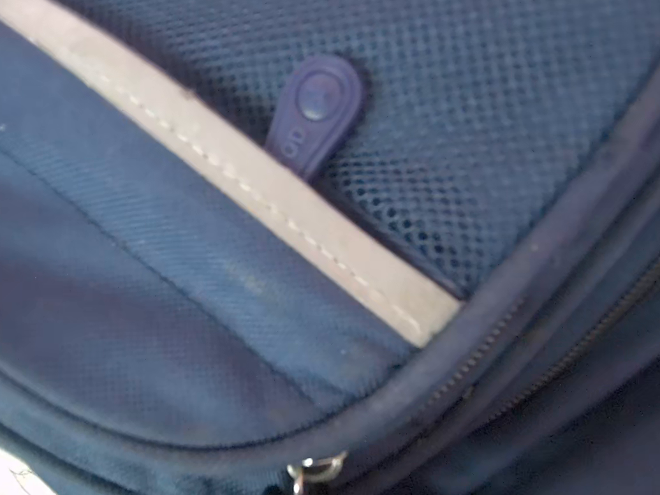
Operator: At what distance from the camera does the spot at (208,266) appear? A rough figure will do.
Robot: It's 7 centimeters away.
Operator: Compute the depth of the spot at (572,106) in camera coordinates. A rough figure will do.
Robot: 7 centimeters, roughly.
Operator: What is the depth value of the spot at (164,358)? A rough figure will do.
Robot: The camera is 7 centimeters from the spot at (164,358).
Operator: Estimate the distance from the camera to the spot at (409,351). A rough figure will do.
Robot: 7 centimeters or so.
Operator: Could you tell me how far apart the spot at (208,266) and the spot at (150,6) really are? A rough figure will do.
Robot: About 5 centimeters, straight-line.
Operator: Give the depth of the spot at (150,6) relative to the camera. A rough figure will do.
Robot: Roughly 8 centimeters from the viewpoint.
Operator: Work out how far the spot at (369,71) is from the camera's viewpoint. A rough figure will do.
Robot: I'd estimate 7 centimeters.
